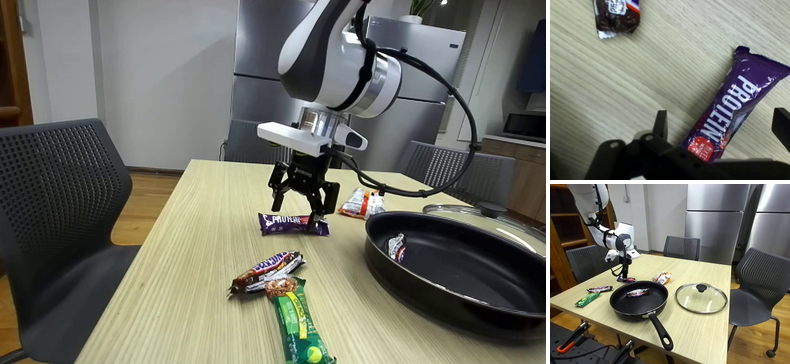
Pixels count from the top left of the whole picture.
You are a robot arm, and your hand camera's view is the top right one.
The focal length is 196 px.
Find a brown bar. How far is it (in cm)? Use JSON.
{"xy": [618, 16], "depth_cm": 14.2}
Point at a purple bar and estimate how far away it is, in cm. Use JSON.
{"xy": [724, 107], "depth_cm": 15.4}
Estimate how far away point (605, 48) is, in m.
0.169
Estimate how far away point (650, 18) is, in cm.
16.8
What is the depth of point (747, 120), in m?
0.190
